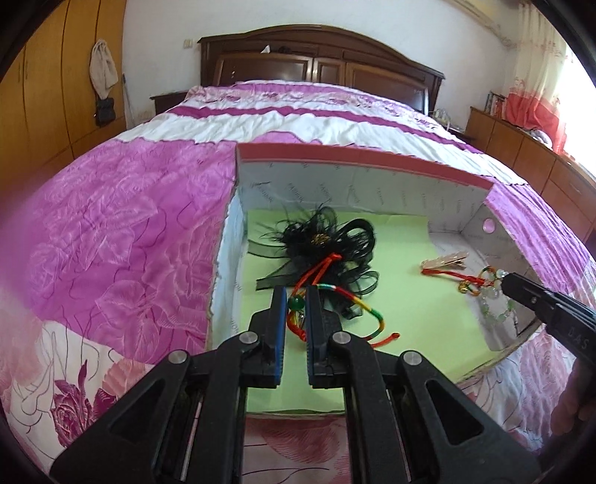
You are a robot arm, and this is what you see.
- In this picture, how far from the camera is the black feathered hair accessory at (328,242), in millimetres?
- The depth is 148 mm.
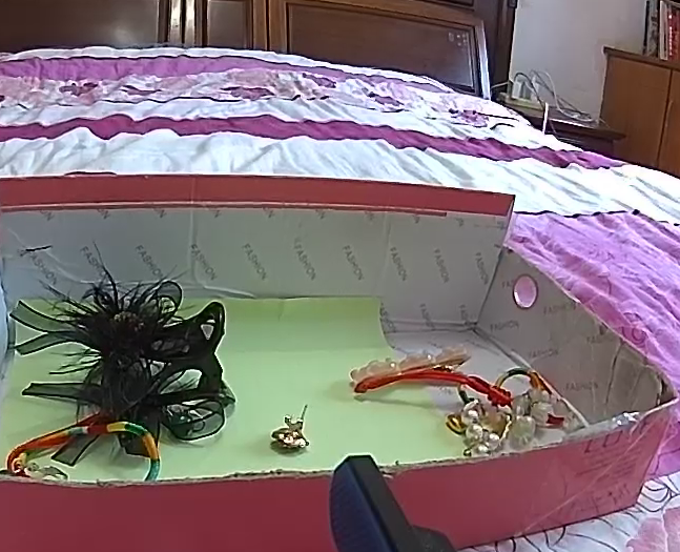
- In this picture, how far from the camera is the point at (38,392), in millimetres?
- The depth is 252 mm.
